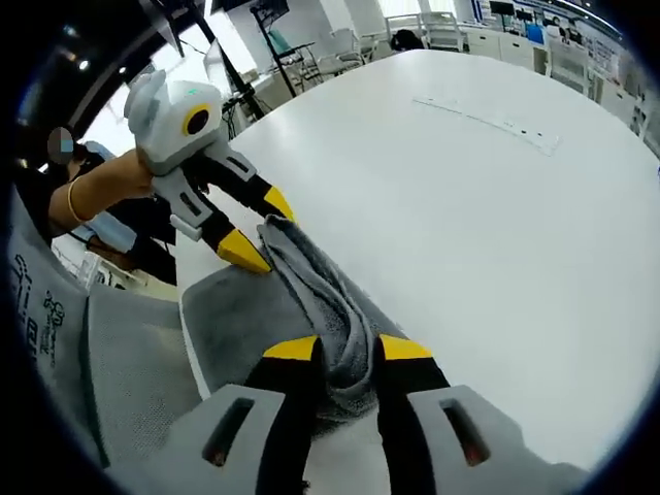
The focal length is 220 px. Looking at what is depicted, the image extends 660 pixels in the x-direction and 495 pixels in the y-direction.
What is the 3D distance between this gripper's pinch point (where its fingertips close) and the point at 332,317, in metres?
0.020

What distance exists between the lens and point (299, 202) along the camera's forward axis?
0.290m

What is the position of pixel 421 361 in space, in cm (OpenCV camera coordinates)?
(3.3, 5.1, 7.7)

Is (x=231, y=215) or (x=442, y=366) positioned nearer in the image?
(x=442, y=366)

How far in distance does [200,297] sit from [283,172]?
9.58 inches

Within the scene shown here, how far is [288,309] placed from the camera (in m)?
0.157

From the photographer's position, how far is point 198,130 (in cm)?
13.1

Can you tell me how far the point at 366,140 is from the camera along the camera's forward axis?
0.323m

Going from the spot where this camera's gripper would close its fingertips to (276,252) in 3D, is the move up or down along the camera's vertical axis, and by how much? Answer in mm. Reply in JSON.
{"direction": "up", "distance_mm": 45}

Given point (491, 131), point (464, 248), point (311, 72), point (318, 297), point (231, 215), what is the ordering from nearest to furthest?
point (318, 297) → point (464, 248) → point (491, 131) → point (231, 215) → point (311, 72)

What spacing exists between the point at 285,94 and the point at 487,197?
252.0cm

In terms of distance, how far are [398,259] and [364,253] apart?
0.035 meters

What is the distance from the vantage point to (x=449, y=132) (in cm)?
27.6

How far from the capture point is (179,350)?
0.223m

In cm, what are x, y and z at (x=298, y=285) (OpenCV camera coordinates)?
(-3.3, 3.4, 15.9)

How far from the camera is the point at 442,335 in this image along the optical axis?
0.149m

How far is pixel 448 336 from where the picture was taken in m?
0.147

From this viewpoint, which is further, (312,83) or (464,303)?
(312,83)

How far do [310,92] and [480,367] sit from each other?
0.806 metres

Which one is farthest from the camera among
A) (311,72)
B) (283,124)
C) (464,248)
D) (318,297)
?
(311,72)

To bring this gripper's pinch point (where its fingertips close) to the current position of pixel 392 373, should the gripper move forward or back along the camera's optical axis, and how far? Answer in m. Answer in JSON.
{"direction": "back", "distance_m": 0.057}

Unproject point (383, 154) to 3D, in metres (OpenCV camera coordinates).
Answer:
(0.058, -0.122, 0.290)

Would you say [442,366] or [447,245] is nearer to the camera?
[442,366]

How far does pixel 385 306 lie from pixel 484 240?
0.114 meters

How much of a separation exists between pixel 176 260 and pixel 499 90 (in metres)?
0.802

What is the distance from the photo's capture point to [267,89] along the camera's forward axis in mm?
1849

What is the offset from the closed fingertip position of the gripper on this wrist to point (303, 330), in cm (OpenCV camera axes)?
(-3.9, 0.9, 1.7)
